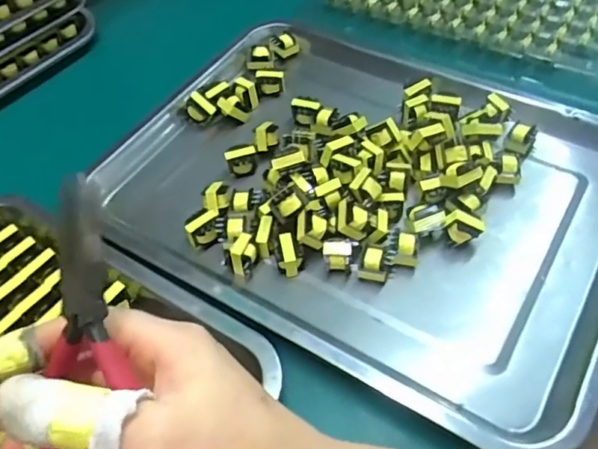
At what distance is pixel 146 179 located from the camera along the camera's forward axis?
463 millimetres

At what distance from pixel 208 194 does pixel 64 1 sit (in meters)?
0.30

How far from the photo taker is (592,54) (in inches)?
19.68

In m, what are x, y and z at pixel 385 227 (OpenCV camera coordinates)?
(0.061, 0.002, 0.393)

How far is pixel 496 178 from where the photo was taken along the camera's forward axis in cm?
43.0

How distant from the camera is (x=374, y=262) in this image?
0.38 metres

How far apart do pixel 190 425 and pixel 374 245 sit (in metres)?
0.23

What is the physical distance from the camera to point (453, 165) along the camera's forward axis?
401 millimetres

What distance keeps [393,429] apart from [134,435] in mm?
208

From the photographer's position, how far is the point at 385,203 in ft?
1.34

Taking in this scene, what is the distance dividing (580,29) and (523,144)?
161 millimetres

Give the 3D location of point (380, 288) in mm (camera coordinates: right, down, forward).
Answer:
(56, 44, 385)

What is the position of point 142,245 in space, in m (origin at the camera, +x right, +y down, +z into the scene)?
(-0.113, 0.015, 0.406)

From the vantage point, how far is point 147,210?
17.54 inches

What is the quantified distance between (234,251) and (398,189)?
0.13 metres

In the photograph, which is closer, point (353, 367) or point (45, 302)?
point (353, 367)

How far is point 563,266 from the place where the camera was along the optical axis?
0.40 meters

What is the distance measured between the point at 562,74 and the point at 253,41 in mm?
285

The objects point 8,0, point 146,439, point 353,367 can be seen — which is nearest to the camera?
point 146,439

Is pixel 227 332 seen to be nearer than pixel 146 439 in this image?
No

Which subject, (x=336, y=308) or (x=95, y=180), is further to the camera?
(x=95, y=180)

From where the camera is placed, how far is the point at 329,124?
1.537ft

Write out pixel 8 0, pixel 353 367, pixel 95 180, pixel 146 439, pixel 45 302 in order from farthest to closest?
pixel 8 0 > pixel 95 180 > pixel 45 302 > pixel 353 367 > pixel 146 439
